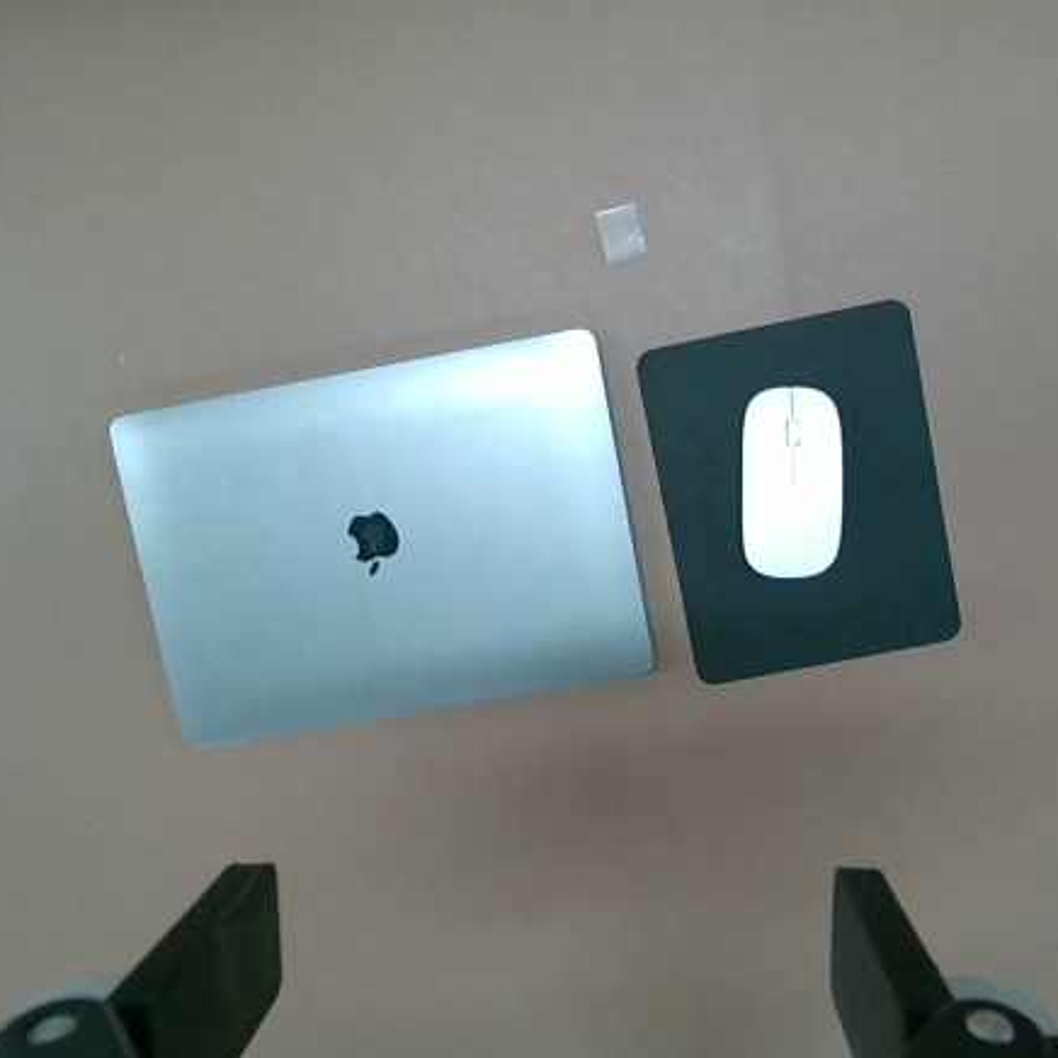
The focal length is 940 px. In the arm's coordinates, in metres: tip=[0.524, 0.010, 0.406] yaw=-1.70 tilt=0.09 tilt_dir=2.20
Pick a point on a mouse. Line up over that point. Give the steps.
Mouse: pixel (794, 479)
Spot straight below the gripper: (642, 536)
Offset right in the image ≈ 0.091 m
Offset up in the image ≈ 0.034 m
Image right, in the arm's axes = (cos(yaw), sin(yaw)) = (cos(-1.70), sin(-1.70)) = (-0.129, -0.992)
Image up, in the arm's axes = (-sin(yaw), cos(yaw)) = (0.992, -0.129)
Move = offset right × image right + offset up × image up = 0.091 × (-0.129, -0.992) + 0.034 × (0.992, -0.129) = (0.022, -0.095) m
Goal = tip + move = (0.524, 0.010) + (0.022, -0.095) = (0.546, -0.085) m
Distance to move = √(0.022² + (-0.095)²) = 0.098 m
Lined up already (within 0.02 m)? 0.098 ≥ 0.02, so no
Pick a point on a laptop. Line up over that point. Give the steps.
Laptop: pixel (387, 537)
Spot straight below the gripper: (642, 536)
Offset right in the image ≈ -0.154 m
Offset up in the image ≈ 0.003 m
Image right, in the arm's axes = (cos(yaw), sin(yaw)) = (cos(-1.70), sin(-1.70)) = (-0.129, -0.992)
Image up, in the arm's axes = (-sin(yaw), cos(yaw)) = (0.992, -0.129)
Move = offset right × image right + offset up × image up = -0.154 × (-0.129, -0.992) + 0.003 × (0.992, -0.129) = (0.023, 0.152) m
Goal = tip + move = (0.524, 0.010) + (0.023, 0.152) = (0.547, 0.162) m
Distance to move = √(0.023² + 0.152²) = 0.154 m
Lined up already (within 0.02 m)? 0.154 ≥ 0.02, so no
